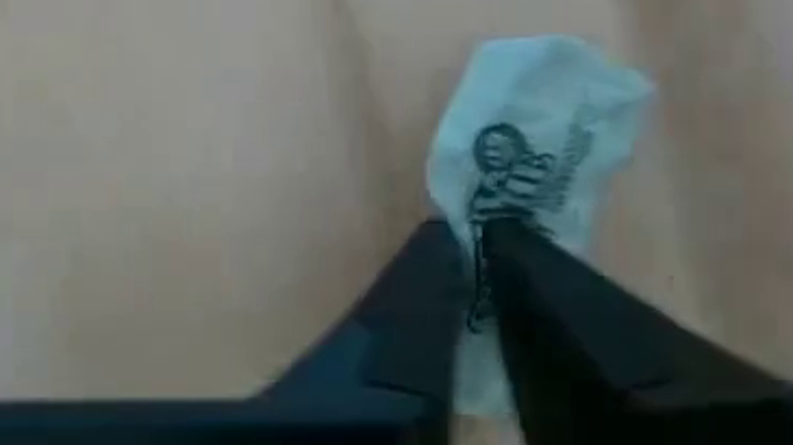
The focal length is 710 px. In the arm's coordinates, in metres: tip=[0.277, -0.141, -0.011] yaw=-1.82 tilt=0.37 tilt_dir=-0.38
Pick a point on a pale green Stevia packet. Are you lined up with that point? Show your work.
Pale green Stevia packet: at (537, 144)
Spot straight below the gripper: (464, 239)
Offset right in the image ≈ 0.009 m
Offset up in the image ≈ 0.016 m
Image right, in the arm's axes = (cos(yaw), sin(yaw)) = (cos(-1.82), sin(-1.82)) = (-0.247, -0.969)
Image up, in the arm's axes = (-sin(yaw), cos(yaw)) = (0.969, -0.247)
Move = offset right × image right + offset up × image up = 0.009 × (-0.247, -0.969) + 0.016 × (0.969, -0.247) = (0.013, -0.013) m
New position = tip + move = (0.277, -0.141) + (0.013, -0.013) = (0.290, -0.154) m
Length of the move = √(0.013² + (-0.013)²) = 0.018 m
Lined up (within 0.02 m)? 0.018 < 0.02, so yes
